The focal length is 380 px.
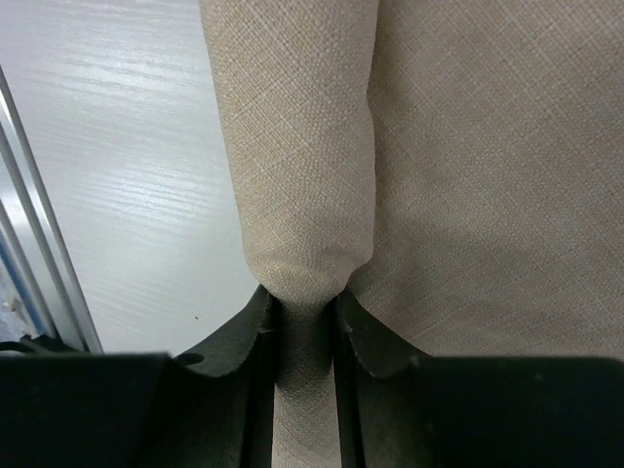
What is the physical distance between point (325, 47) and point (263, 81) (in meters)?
0.018

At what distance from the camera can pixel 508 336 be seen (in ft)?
0.431

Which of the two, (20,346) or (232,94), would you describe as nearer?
(232,94)

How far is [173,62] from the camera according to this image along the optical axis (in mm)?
129

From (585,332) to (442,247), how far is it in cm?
5.2

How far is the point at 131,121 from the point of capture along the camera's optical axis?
0.493 feet

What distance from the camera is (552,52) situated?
0.089 meters

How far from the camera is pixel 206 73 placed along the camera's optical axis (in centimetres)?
12.6

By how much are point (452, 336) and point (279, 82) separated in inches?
4.23

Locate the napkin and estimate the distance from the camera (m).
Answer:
(302, 175), 0.105 m

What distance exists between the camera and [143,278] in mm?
201

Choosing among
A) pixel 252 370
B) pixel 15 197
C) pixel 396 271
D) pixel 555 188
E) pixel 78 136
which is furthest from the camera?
pixel 15 197

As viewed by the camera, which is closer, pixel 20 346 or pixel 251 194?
pixel 251 194

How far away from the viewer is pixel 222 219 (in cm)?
15.6

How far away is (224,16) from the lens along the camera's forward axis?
3.85 inches

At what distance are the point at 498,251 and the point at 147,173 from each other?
138 millimetres

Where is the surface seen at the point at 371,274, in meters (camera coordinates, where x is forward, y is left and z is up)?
(0.138, -0.022, -0.016)

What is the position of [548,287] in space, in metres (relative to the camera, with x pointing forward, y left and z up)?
(0.116, -0.074, -0.017)
